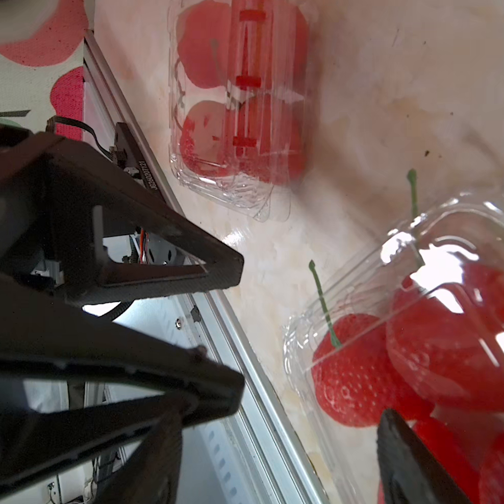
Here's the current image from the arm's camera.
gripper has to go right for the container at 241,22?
No.

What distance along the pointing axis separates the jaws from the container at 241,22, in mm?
105 millimetres ahead.

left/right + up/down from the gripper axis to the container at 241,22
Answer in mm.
Go 15 millimetres to the left and 100 millimetres up.

